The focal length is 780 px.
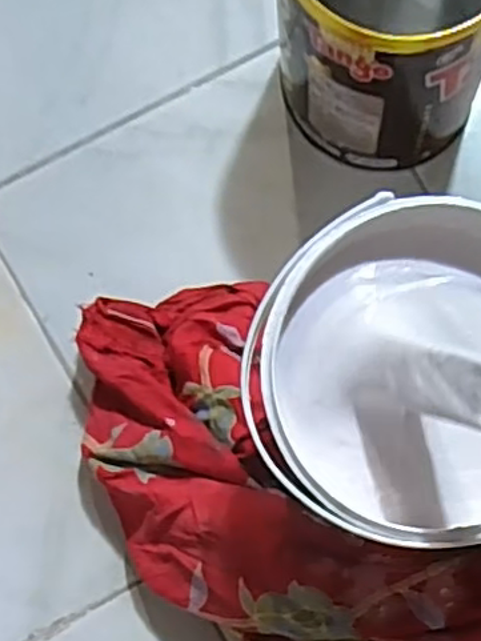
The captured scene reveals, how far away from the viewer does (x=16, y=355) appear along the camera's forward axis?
60.9 centimetres

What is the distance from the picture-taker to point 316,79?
0.55 metres

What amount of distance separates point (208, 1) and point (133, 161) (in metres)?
0.14

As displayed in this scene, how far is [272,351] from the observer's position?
1.331 feet

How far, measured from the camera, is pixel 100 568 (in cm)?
56.0

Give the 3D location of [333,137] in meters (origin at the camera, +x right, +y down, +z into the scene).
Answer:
(0.071, -0.128, 0.599)

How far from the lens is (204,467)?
0.50 metres

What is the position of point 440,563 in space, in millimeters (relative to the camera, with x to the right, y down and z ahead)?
(122, 147, 448)

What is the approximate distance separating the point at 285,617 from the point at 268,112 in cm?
38.3

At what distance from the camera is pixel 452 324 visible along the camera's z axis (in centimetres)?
41.8

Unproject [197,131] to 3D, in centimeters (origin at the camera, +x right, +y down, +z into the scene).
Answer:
(-2.7, -13.6, 64.3)

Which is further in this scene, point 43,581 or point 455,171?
point 455,171

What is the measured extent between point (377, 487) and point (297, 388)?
6.8 cm

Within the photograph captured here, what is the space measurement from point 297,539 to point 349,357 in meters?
0.12

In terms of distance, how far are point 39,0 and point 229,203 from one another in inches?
8.09

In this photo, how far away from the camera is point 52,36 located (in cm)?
66.6

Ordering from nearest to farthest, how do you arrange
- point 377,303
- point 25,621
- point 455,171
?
point 377,303 < point 25,621 < point 455,171

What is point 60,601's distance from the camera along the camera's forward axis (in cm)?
55.7

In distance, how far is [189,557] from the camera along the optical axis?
49.6 cm

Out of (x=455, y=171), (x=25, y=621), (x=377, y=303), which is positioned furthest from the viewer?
(x=455, y=171)

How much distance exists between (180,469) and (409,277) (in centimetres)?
19.7

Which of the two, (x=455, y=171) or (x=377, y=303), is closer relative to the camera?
(x=377, y=303)
